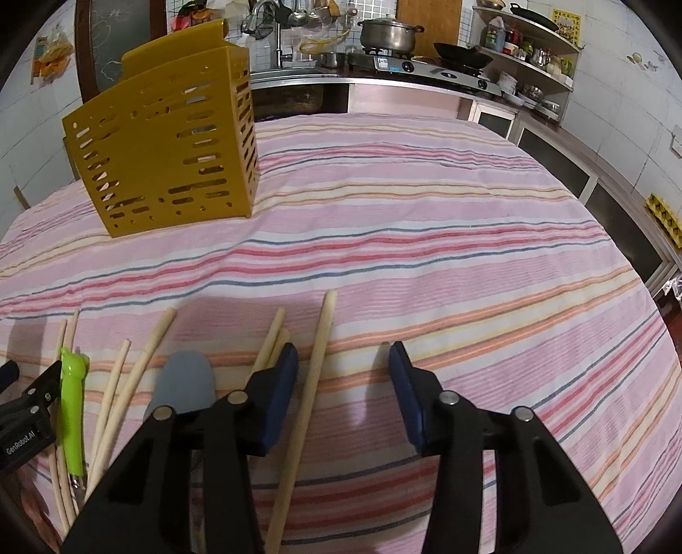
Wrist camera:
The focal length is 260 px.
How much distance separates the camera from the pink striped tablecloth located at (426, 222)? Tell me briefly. 18.7 cm from the camera.
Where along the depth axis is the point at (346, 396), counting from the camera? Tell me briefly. 11.0 cm, roughly.
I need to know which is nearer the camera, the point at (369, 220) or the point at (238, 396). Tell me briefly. The point at (238, 396), it seems.
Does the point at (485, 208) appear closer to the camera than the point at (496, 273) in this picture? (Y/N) N
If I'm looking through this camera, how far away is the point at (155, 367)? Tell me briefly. The camera is 10.8 cm from the point at (155, 367).
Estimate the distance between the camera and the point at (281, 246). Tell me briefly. Close to 16.4 cm.
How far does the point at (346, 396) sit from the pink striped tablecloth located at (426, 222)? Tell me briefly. Best guess: 13.7 cm.
